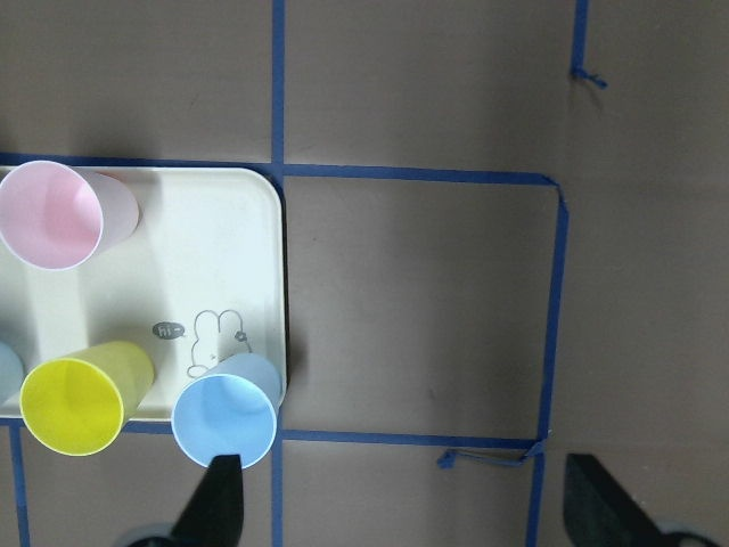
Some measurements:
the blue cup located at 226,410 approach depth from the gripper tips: 0.28m
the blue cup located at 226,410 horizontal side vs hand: Left
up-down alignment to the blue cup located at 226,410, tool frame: Down: 0.09m
